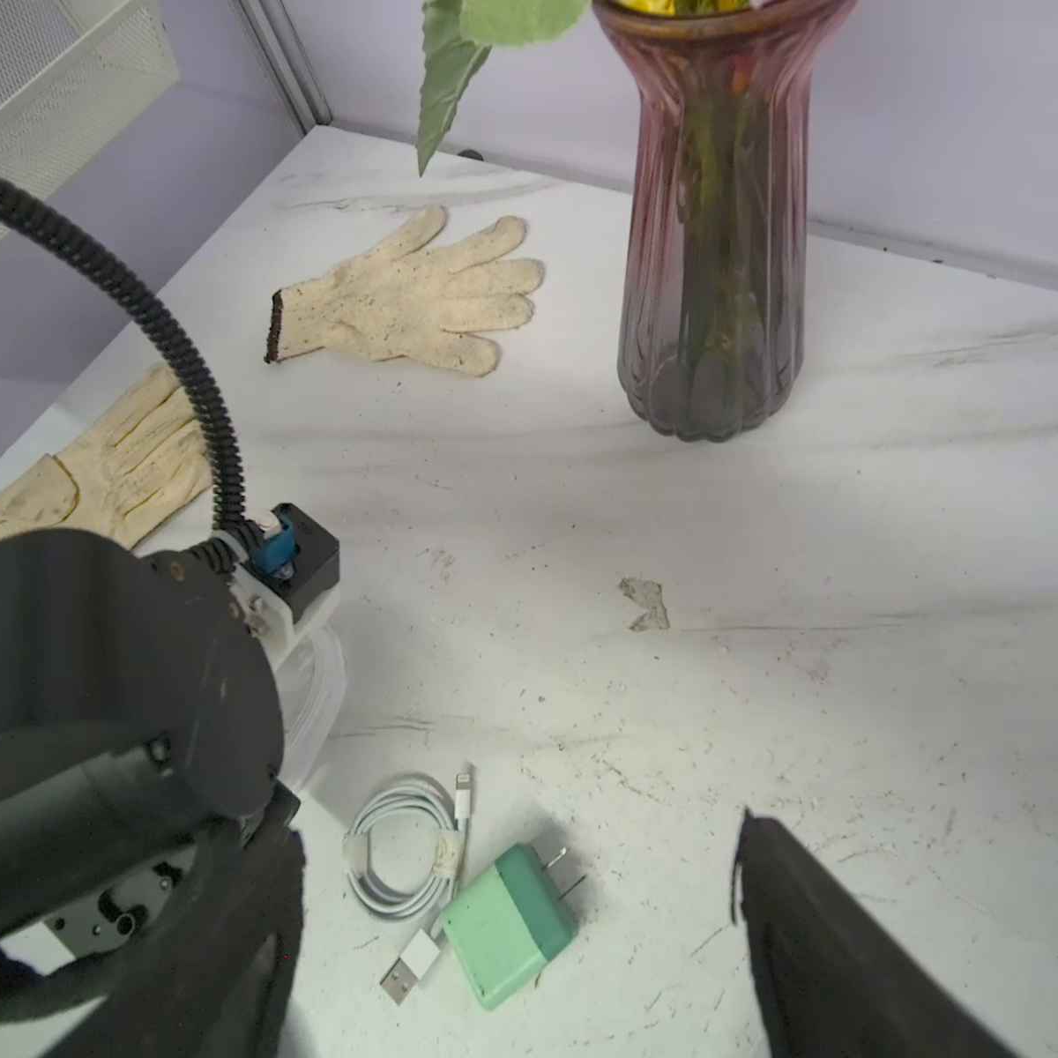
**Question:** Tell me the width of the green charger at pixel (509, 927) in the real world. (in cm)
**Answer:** 4.9 cm

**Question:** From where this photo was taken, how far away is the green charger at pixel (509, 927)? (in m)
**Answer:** 0.248 m

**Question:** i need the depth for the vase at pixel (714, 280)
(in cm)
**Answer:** 27.4 cm

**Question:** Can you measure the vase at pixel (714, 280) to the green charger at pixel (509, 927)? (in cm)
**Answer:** 28.0 cm

